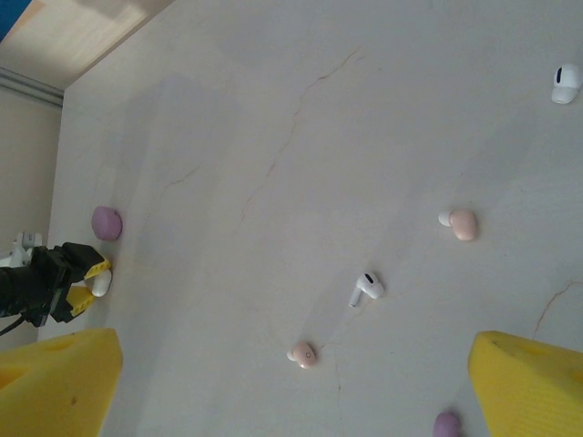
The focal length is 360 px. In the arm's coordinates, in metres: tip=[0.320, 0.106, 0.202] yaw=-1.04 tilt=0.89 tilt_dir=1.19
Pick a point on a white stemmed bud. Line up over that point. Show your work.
White stemmed bud: at (366, 288)
Where the gripper would land: (460, 311)
Gap right in the picture ≈ -0.065 m
Gap up in the picture ≈ 0.015 m
Picture right, in the arm's axes = (cos(yaw), sin(yaw)) = (cos(-1.04), sin(-1.04)) = (0.506, -0.862)
Picture up, in the arm's axes = (-sin(yaw), cos(yaw)) = (0.862, 0.506)
Move = gap right × picture right + gap up × picture up = -0.065 × (0.506, -0.862) + 0.015 × (0.862, 0.506) = (-0.020, 0.064) m
Target = tip + move = (0.320, 0.106) + (-0.020, 0.064) = (0.300, 0.170) m
Distance to move = √((-0.020)² + 0.064²) = 0.067 m
Already lined up (within 0.02 m)? 0.067 ≥ 0.02, so no
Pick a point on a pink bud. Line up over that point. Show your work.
Pink bud: at (305, 353)
Where the gripper would land: (460, 311)
Gap right in the picture ≈ -0.125 m
Gap up in the picture ≈ -0.040 m
Picture right, in the arm's axes = (cos(yaw), sin(yaw)) = (cos(-1.04), sin(-1.04)) = (0.506, -0.862)
Picture up, in the arm's axes = (-sin(yaw), cos(yaw)) = (0.862, 0.506)
Move = gap right × picture right + gap up × picture up = -0.125 × (0.506, -0.862) + (-0.040) × (0.862, 0.506) = (-0.098, 0.088) m
Target = tip + move = (0.320, 0.106) + (-0.098, 0.088) = (0.222, 0.194) m
Distance to move = √((-0.098)² + 0.088²) = 0.132 m
Already lined up (within 0.02 m)? 0.132 ≥ 0.02, so no
